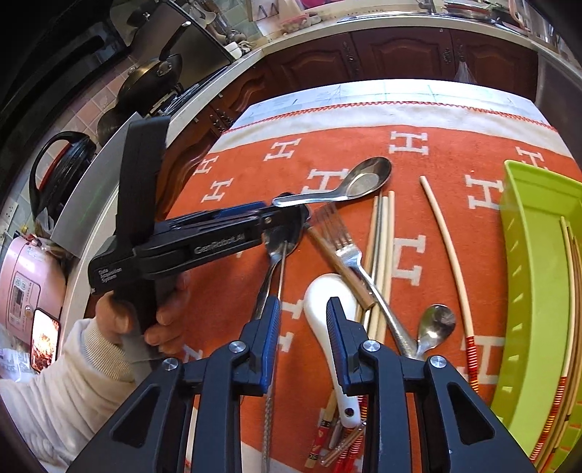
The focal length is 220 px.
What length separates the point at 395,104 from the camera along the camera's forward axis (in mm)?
260

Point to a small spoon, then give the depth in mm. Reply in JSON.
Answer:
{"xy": [435, 324], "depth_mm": 125}

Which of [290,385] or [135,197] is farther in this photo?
[290,385]

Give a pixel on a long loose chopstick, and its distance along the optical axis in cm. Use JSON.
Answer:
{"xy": [452, 256], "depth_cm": 14.3}

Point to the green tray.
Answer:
(535, 291)

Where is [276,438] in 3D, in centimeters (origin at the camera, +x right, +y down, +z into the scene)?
(-1.9, 15.0, 12.8)

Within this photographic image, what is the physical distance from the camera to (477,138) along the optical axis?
7.18 inches

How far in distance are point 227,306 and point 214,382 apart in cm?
15.6

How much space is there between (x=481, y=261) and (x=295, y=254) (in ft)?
0.54

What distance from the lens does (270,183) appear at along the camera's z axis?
0.873ft

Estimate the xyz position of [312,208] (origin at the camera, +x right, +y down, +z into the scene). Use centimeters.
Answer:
(1.2, -4.1, 22.0)

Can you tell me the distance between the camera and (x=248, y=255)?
0.23m

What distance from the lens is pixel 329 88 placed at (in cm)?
37.0

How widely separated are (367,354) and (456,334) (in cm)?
10.0

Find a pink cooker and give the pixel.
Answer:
(22, 291)

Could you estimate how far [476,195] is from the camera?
0.16 metres

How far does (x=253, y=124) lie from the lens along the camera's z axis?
382 millimetres

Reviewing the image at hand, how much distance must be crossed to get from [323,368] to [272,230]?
12.9cm

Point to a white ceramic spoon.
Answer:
(324, 302)

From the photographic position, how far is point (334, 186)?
0.23 m

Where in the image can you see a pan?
(153, 76)

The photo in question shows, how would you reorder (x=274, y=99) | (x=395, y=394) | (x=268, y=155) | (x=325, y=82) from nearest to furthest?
1. (x=395, y=394)
2. (x=268, y=155)
3. (x=274, y=99)
4. (x=325, y=82)

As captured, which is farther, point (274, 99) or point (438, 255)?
point (274, 99)
